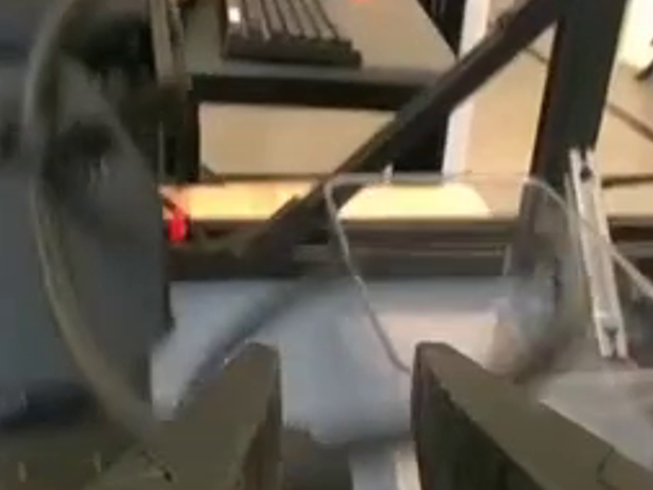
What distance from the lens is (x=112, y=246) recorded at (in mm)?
203

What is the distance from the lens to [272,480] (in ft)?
0.292

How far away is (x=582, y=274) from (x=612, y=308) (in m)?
0.053

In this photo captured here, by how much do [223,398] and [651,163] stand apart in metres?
3.356

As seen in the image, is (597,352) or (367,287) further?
(367,287)

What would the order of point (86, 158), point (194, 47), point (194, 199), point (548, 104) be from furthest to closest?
point (194, 47), point (194, 199), point (548, 104), point (86, 158)

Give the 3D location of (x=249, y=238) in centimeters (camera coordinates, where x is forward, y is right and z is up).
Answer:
(63.1, -6.0, 0.5)

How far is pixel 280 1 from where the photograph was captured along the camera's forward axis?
3.532 ft

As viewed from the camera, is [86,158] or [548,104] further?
[548,104]

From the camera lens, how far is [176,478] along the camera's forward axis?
2.68 inches

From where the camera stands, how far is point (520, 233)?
0.619 meters

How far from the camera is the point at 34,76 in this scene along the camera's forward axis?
0.627 ft

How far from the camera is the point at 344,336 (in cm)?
56.8

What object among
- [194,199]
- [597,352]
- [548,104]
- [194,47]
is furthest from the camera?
[194,47]

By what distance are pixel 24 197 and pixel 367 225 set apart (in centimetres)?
50.1

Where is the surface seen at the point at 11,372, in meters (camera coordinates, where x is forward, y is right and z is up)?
(0.204, -0.079, -0.032)

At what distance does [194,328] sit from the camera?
56.0 cm

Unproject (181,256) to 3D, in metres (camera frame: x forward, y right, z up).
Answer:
(0.613, -0.108, -0.009)

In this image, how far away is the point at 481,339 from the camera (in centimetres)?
58.0

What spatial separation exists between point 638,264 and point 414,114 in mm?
220

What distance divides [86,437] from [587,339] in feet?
1.276

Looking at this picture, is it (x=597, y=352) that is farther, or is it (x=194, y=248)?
(x=194, y=248)
